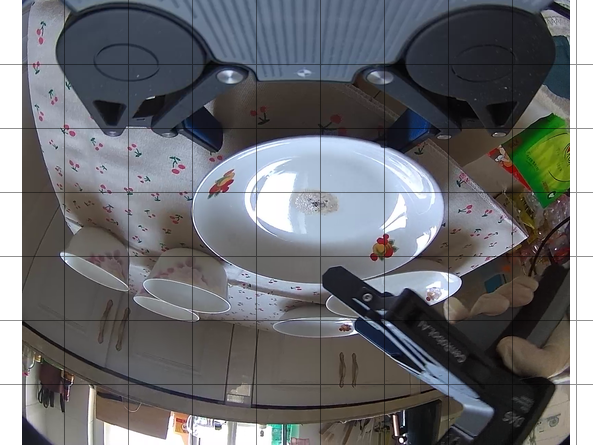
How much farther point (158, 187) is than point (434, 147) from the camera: 3.8 centimetres.
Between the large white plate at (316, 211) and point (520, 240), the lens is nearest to the large white plate at (316, 211).
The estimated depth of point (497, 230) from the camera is 22.9 centimetres.
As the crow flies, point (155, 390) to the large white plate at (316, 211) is 70.4 centimetres.
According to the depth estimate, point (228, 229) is 20.2 centimetres from the camera.
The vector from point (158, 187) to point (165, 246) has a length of 11.6 centimetres.
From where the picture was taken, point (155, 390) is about 47.9 centimetres away.
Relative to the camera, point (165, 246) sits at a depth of 27.6 centimetres.
